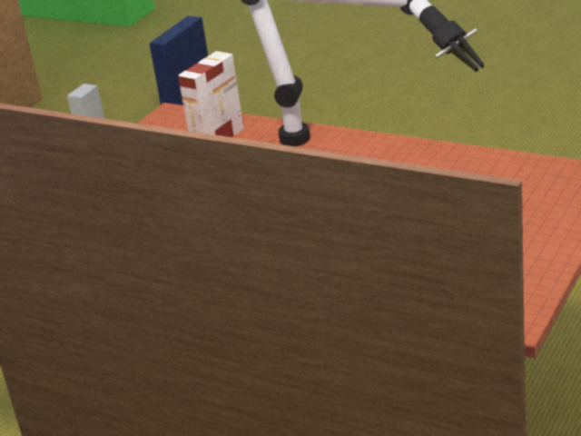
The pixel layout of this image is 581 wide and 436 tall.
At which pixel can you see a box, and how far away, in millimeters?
[211, 96], 3061 millimeters

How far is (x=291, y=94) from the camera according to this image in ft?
9.877

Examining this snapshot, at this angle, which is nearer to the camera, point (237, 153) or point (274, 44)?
point (237, 153)

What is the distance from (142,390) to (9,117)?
704 millimetres

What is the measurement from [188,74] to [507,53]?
7.521 ft

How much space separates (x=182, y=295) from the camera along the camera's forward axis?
2.517 metres

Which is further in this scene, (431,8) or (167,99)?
(167,99)

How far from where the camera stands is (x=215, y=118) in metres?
3.093

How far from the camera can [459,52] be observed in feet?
9.618

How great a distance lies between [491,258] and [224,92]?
1.212 m

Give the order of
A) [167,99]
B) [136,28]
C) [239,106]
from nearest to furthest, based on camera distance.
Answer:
[239,106], [167,99], [136,28]

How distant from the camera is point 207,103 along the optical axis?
10.009ft

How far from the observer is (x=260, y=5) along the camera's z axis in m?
2.914

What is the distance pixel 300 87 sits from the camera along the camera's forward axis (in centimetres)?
304.6

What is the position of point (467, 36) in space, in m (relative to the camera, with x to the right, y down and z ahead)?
(0.439, -0.450, 2.966)

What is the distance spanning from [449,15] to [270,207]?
130.59 inches

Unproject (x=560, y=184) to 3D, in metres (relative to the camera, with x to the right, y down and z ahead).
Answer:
(0.628, -0.077, 2.772)

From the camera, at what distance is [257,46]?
5.322 m
